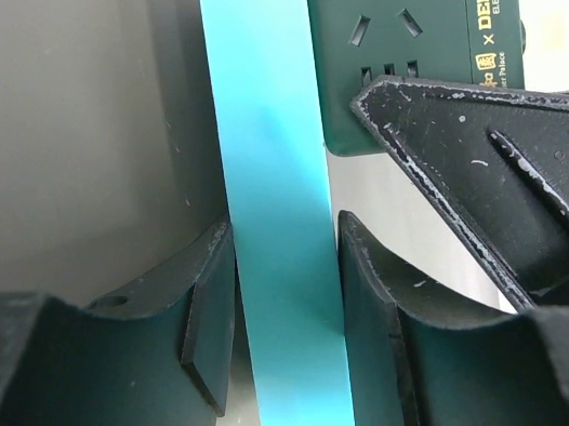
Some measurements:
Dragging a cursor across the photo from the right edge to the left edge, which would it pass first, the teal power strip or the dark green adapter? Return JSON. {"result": "the dark green adapter"}
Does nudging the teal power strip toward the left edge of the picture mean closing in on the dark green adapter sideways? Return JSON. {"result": "no"}
